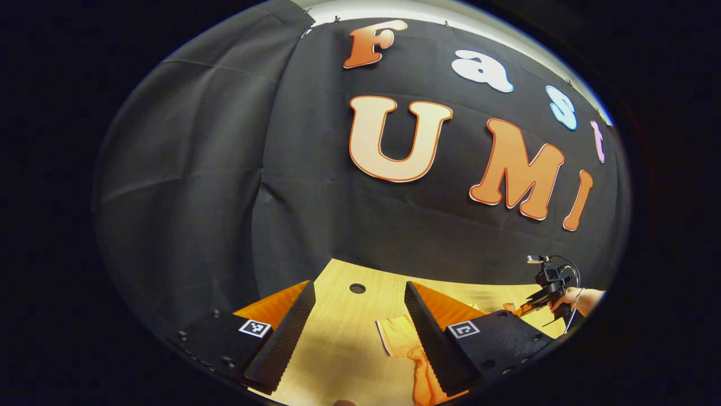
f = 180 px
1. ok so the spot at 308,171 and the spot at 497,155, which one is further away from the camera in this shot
the spot at 308,171
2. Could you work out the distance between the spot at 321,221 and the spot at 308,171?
0.220m
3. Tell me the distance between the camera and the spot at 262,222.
0.608m
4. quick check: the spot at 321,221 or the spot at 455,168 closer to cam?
the spot at 455,168
